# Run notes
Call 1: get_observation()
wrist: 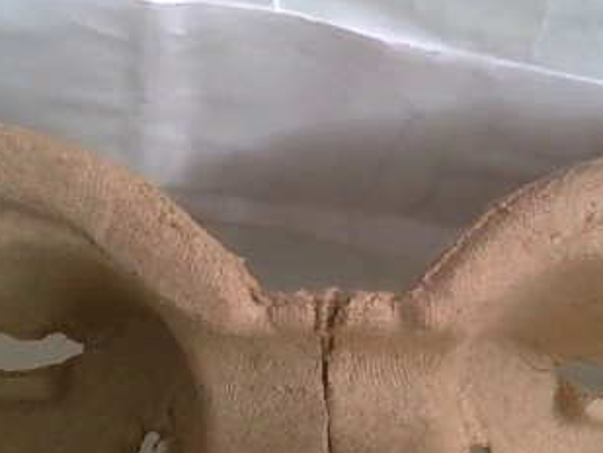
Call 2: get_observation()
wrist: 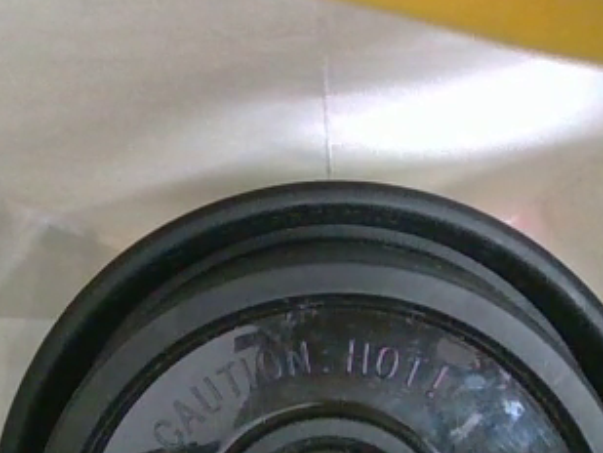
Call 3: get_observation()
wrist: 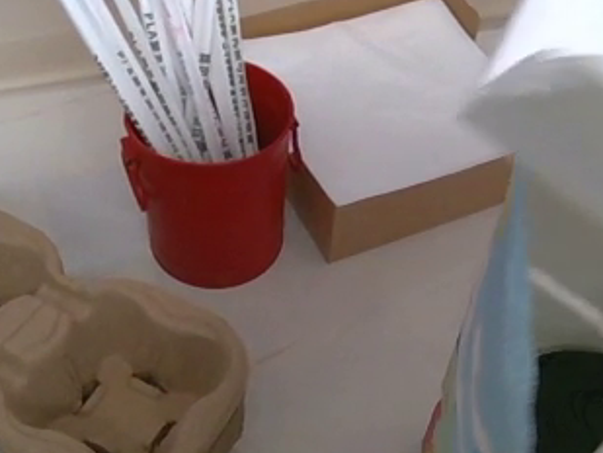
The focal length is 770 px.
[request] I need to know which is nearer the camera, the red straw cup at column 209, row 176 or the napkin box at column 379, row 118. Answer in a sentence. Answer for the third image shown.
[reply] Pretty sure it's the red straw cup.
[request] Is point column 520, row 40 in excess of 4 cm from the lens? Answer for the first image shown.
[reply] yes
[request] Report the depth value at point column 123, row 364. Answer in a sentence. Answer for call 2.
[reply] Point column 123, row 364 sits about 8.4 cm away.
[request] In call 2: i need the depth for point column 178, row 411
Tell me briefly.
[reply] Estimated at 8.3 cm.
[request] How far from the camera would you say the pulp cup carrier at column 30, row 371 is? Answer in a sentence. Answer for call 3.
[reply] That's 36.3 cm.
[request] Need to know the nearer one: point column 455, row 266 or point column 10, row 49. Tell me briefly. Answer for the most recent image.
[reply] point column 455, row 266
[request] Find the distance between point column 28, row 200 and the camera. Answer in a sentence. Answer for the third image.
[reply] Point column 28, row 200 sits about 55.0 cm away.
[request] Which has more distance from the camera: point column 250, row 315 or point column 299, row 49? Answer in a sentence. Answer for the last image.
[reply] Point column 299, row 49 is deeper.
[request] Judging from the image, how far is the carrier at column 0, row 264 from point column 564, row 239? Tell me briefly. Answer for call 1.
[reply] Somewhere around 6.5 cm.
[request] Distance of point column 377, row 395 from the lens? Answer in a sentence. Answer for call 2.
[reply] I'd estimate 8.3 cm.
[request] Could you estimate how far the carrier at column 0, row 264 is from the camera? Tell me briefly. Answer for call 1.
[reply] 9.2 cm from the camera.
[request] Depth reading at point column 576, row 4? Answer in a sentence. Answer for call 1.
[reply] I'd say 9.1 cm.
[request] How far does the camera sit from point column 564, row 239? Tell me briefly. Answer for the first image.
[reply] 8.1 cm.
